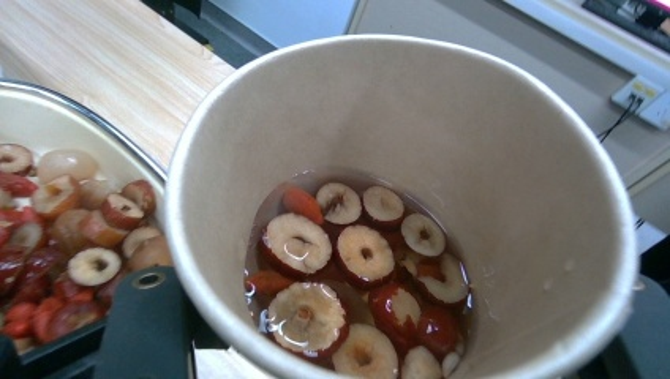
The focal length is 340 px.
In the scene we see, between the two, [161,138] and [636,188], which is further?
[636,188]

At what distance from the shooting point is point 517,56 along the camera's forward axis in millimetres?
1174

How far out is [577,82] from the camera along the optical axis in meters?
1.119

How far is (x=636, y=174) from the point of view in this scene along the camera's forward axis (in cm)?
116.6

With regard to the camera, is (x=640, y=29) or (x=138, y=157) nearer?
(x=138, y=157)

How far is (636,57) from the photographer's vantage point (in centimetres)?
101.4

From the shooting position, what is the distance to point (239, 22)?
1730 millimetres

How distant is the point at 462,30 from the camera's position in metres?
1.231

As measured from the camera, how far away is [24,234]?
0.120 m

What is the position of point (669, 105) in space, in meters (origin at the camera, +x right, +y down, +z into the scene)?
(1.005, -0.253, 1.027)

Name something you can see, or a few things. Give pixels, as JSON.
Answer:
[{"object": "paper cup", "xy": [411, 158]}]

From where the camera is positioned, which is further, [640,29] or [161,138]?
[640,29]

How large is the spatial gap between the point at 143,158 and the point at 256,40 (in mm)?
1762

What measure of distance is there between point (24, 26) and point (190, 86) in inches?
6.98

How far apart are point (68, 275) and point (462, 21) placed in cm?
137.9

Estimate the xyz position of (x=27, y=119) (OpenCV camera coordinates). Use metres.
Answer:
(-0.130, -0.030, 0.145)

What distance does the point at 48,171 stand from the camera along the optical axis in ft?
0.459

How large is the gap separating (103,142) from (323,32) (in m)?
1.512
